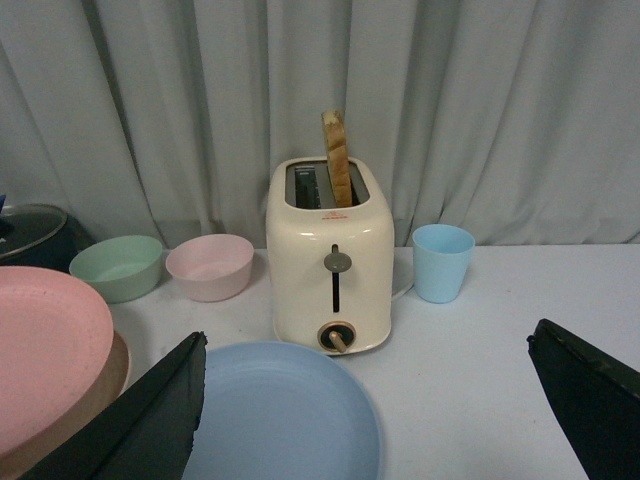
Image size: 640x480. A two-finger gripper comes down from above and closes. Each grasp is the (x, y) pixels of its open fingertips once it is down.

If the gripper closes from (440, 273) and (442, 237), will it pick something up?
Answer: No

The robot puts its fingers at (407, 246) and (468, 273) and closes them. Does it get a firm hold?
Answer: No

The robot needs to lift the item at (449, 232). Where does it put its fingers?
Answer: [[405, 250], [476, 261]]

